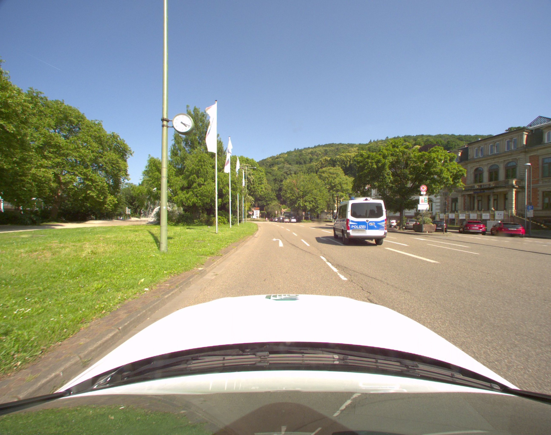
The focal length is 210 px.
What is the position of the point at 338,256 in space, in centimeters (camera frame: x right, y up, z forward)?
(218, -146, 761)

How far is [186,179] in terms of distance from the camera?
979 inches

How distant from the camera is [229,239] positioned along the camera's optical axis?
12.3 meters

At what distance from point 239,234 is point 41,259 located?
35.3 ft

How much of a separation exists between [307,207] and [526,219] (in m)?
40.0

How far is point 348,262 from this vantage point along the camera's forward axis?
6642mm

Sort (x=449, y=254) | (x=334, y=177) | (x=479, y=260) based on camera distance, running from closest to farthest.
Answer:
(x=479, y=260) → (x=449, y=254) → (x=334, y=177)

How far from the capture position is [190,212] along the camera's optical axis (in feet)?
93.4

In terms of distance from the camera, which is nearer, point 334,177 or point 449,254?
point 449,254

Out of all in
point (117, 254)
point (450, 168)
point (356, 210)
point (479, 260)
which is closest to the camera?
point (117, 254)

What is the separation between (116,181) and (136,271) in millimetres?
46877

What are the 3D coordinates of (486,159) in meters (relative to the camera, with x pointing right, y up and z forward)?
(31.38, 8.44, 31.16)

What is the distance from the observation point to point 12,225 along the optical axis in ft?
77.2

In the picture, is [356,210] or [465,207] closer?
[356,210]

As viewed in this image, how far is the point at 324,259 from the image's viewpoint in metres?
7.27

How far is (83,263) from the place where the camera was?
5174 millimetres

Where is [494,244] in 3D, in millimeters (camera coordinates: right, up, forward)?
(12369, -1607, 11836)

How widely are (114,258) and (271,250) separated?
5.65 meters

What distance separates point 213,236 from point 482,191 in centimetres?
3795

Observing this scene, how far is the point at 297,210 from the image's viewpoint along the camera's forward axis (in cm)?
6170

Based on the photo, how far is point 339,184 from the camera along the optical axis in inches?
2815

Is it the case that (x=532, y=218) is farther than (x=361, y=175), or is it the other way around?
(x=532, y=218)

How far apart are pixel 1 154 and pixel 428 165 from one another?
3649 centimetres
